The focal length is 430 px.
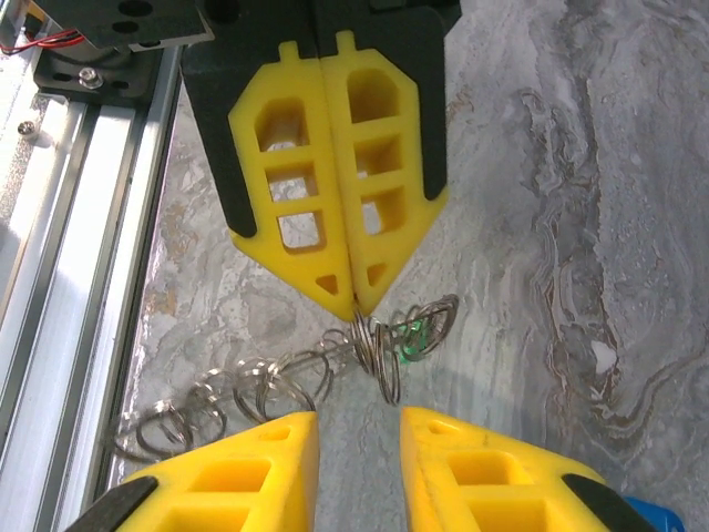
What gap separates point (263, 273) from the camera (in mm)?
263

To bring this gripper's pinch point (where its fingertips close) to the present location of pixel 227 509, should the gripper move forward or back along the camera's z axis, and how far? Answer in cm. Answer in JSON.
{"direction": "back", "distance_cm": 3.4}

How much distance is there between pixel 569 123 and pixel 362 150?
0.329 m

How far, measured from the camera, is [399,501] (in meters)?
0.231

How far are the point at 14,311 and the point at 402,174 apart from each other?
240 mm

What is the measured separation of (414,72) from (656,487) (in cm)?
29.6

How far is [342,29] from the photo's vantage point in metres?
0.084

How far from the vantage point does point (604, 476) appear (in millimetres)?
256

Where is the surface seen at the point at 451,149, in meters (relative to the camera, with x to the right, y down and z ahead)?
(0.072, -0.088, 0.325)

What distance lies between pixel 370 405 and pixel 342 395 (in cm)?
1.7

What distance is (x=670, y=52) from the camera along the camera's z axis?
41.9 centimetres

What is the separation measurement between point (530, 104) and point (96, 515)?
1.273 ft

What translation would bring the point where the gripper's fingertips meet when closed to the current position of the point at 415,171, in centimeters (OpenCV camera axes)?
(1.3, -5.7, 0.5)

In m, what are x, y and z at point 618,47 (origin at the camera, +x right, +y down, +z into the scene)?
(0.250, -0.209, 0.407)

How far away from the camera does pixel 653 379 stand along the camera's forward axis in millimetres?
285

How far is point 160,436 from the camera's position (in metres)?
0.222

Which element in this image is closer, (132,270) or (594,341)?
(132,270)

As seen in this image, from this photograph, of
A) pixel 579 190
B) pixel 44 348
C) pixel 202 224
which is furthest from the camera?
pixel 579 190

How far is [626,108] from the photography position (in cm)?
37.8

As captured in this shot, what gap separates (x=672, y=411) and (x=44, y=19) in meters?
0.499

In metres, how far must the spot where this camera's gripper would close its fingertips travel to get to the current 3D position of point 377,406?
0.161

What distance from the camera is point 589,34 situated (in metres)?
0.406

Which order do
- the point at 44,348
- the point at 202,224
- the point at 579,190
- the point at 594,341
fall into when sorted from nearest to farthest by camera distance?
the point at 44,348 < the point at 202,224 < the point at 594,341 < the point at 579,190

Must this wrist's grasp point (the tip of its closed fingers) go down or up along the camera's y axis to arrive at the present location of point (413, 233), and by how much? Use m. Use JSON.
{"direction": "up", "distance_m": 0.043}

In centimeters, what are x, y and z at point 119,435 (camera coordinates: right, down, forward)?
(-12.1, 8.6, 21.9)

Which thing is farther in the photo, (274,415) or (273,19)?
(274,415)

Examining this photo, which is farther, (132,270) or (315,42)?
(132,270)
